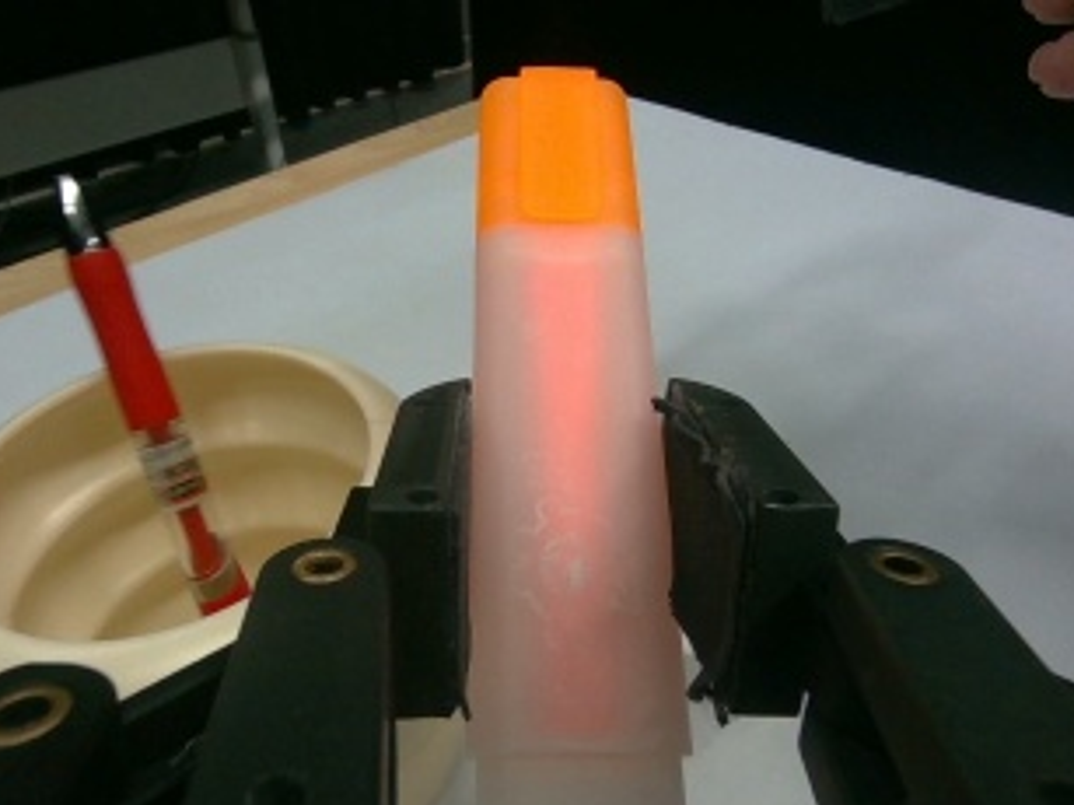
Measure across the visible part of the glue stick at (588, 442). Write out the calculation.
Actual size ≈ 2.2 cm
Opposite edges: (474, 442), (659, 442)
Apparent size = 659 - 474 = 185 px
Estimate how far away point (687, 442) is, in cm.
8.5
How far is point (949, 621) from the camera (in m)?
0.063
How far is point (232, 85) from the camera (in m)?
1.694
